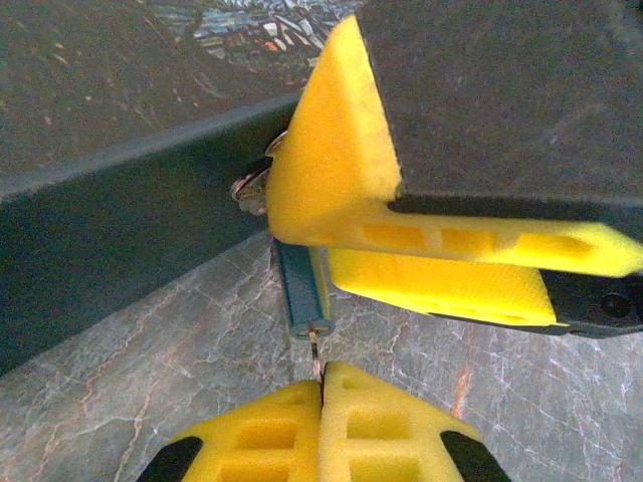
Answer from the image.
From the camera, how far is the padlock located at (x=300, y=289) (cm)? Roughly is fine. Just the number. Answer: 9
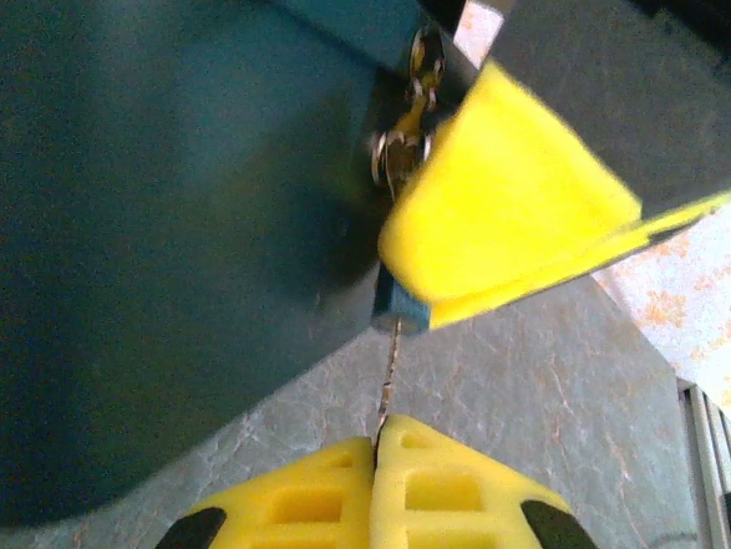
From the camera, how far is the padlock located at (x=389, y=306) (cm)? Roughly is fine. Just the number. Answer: 9
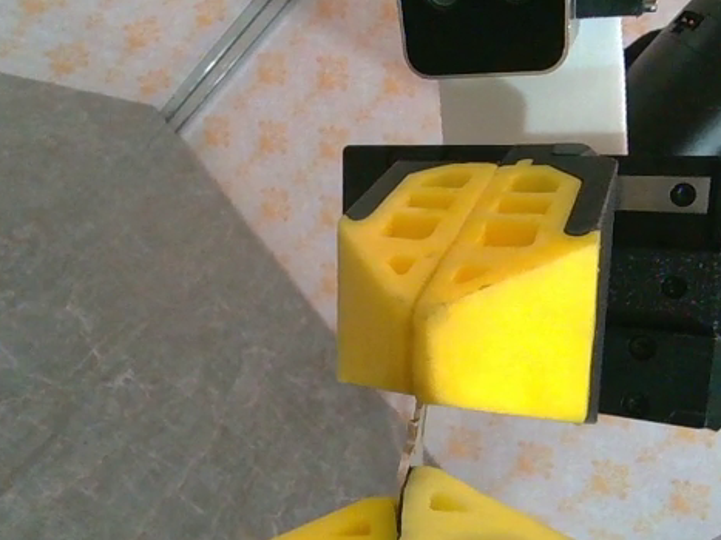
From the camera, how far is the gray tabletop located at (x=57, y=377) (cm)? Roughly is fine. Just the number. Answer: 45
